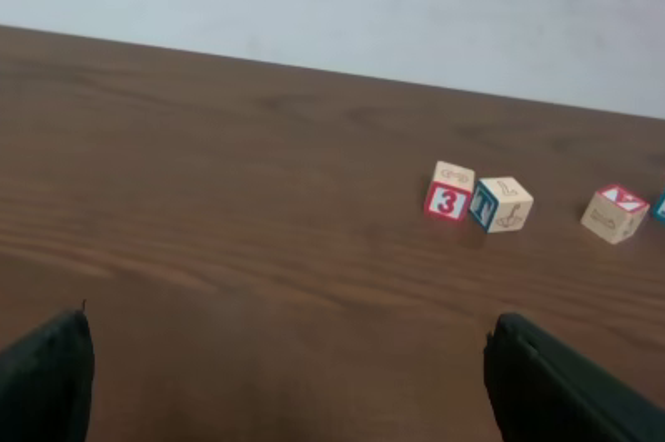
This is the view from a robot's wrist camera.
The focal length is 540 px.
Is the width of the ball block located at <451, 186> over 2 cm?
Yes
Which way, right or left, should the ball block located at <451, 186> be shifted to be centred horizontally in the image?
Left
